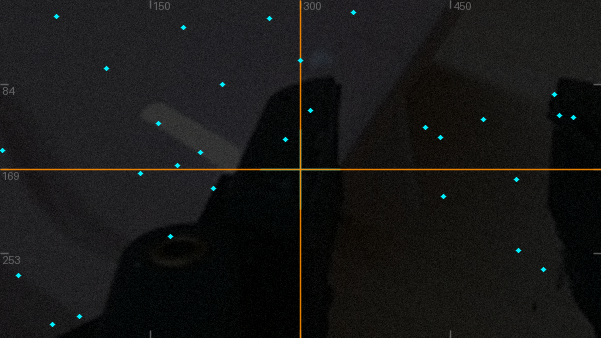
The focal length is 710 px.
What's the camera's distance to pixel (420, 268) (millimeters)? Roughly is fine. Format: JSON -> {"value_mm": 225}
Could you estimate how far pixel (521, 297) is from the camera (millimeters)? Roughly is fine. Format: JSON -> {"value_mm": 213}
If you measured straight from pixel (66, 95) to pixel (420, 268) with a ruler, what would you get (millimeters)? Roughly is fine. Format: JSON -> {"value_mm": 116}
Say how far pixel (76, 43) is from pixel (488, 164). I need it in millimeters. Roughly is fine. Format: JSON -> {"value_mm": 130}
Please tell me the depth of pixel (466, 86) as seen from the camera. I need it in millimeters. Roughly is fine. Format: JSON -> {"value_mm": 238}
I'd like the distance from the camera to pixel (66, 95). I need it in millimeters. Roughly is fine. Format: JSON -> {"value_mm": 190}
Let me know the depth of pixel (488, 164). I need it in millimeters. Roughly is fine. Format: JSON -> {"value_mm": 228}
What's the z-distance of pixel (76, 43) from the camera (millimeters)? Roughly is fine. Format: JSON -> {"value_mm": 193}
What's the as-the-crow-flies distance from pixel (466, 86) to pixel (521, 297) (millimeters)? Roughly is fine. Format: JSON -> {"value_mm": 73}
